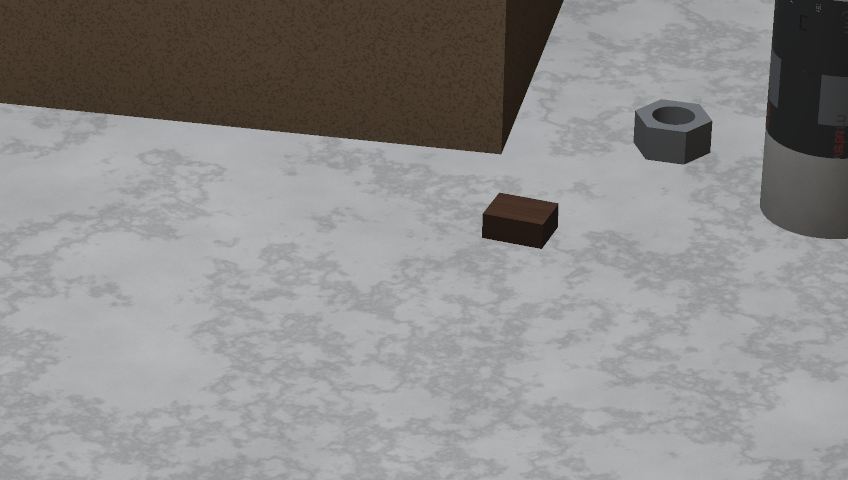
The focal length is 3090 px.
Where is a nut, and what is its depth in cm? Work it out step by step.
Pixel: (672, 131)
Edges: (634, 126), (710, 136)
Span in pixels = √((710 - 634)² + (136 - 126)²) = 77 px
True span ≈ 3.6 cm
Depth = focal length × true span / span in pixels = 3090 × 3.6 / 77 = 144.5 cm
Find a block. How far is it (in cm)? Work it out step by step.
Pixel: (520, 220)
Edges: (483, 214), (557, 227)
Span in pixels = √((557 - 483)² + (227 - 214)²) = 75 px
True span ≈ 3.4 cm
Depth = focal length × true span / span in pixels = 3090 × 3.4 / 75 = 140.1 cm
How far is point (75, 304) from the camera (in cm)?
131.6
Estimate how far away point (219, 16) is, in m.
1.447
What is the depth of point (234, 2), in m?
1.442
